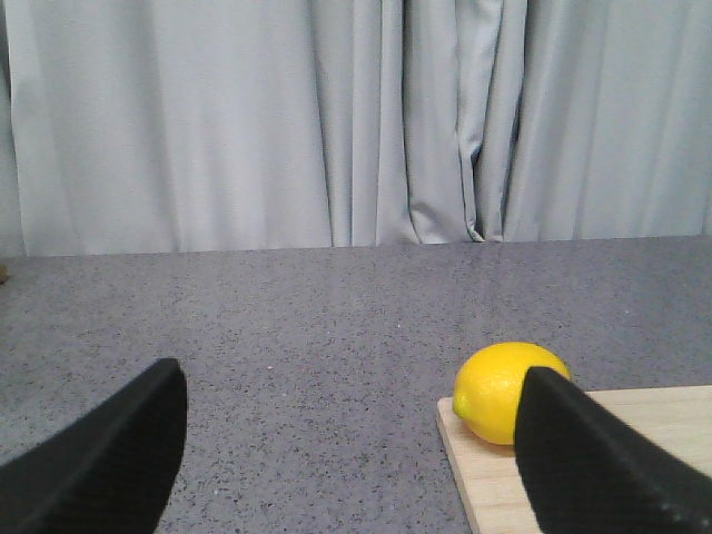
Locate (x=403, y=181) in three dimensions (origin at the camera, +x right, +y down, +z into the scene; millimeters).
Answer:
(60, -81, 704)

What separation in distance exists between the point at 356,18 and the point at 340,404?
1.340 feet

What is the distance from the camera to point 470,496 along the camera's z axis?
346 millimetres

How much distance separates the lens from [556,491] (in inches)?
3.83

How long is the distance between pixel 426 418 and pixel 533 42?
18.06 inches

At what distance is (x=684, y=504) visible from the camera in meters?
0.068

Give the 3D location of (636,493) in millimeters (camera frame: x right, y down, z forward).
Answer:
(37, 33, 73)

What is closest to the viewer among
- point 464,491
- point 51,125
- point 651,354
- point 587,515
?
point 587,515

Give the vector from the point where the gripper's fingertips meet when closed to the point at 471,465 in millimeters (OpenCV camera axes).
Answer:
(77, 114, 252)

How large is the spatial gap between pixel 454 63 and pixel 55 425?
1.722 ft

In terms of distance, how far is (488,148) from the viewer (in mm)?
683

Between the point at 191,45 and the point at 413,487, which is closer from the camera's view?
the point at 413,487

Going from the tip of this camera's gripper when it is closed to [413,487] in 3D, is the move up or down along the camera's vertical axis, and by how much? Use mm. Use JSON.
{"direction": "down", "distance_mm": 132}

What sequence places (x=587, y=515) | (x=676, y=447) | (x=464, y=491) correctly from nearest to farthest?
1. (x=587, y=515)
2. (x=464, y=491)
3. (x=676, y=447)

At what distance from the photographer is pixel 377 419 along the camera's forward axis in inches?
17.05

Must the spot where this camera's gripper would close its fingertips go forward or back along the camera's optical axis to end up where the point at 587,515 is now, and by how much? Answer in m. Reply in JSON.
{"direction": "back", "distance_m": 0.029}

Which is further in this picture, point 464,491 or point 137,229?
point 137,229

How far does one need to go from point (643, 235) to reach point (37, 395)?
755 millimetres

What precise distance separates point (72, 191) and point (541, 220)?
60.4cm

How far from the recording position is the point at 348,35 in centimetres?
63.1

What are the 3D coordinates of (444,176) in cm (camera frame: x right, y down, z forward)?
(11.1, -8.6, 69.2)

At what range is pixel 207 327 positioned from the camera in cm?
54.9

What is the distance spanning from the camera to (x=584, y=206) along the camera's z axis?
0.777m

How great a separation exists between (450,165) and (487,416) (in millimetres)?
387

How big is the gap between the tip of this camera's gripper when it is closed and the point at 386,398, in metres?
0.352

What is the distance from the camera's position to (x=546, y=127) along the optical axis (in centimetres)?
69.0
